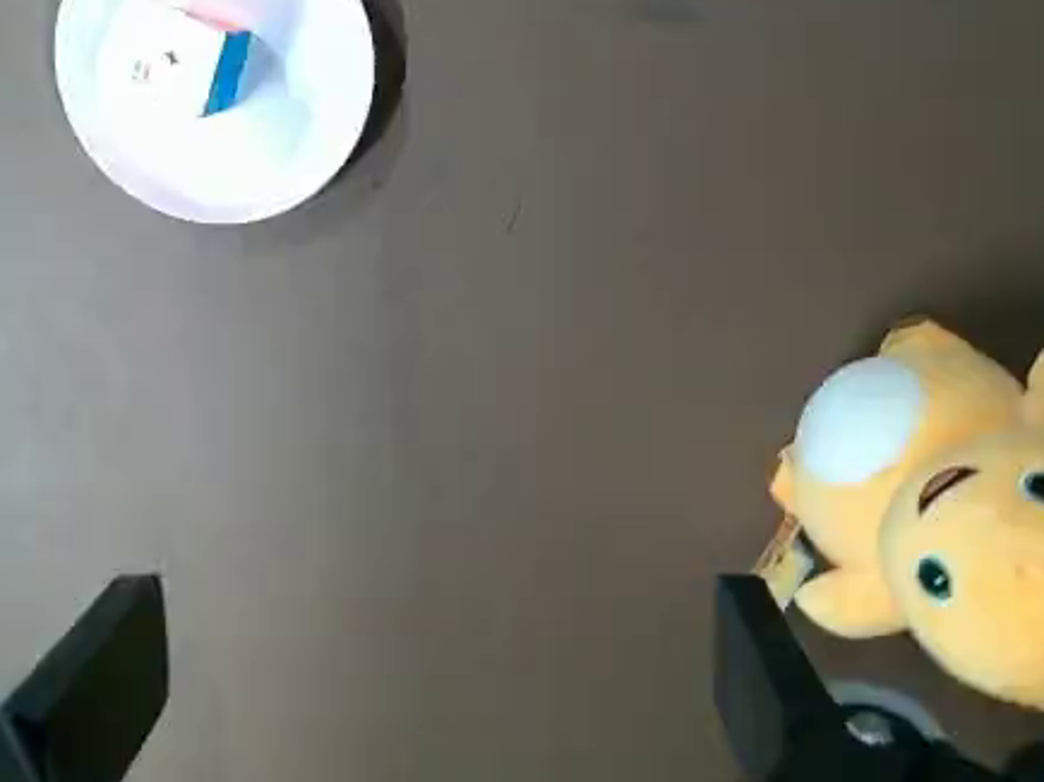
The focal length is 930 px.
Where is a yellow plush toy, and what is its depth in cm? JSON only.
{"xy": [958, 509], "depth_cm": 38.8}
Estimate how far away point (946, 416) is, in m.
0.45
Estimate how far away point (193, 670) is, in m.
0.62
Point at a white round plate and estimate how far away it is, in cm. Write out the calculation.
Location: (212, 142)
Edges: (56, 59), (373, 59)
Span in pixels = 373 − 56 = 317 px
Actual span ≈ 18.8 cm
Depth = focal length × actual span / span in pixels = 930 × 18.8 / 317 = 55.2 cm
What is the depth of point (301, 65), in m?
0.54
